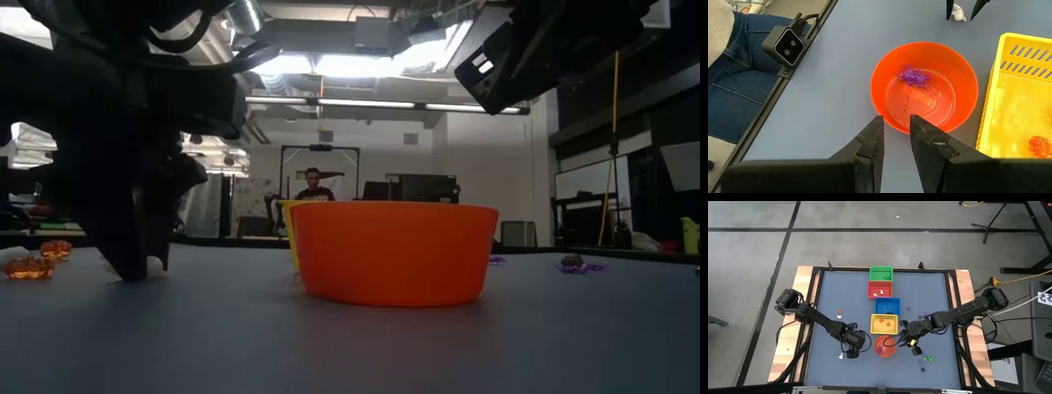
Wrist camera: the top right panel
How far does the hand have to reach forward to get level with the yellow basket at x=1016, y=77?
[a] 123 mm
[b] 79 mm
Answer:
[a] 123 mm
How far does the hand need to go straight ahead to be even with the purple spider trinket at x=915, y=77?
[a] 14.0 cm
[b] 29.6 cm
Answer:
[a] 14.0 cm
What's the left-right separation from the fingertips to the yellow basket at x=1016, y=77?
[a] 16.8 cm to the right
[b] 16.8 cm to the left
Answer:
[a] 16.8 cm to the right
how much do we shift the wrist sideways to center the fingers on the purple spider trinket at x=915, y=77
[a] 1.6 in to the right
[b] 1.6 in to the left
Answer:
[a] 1.6 in to the right
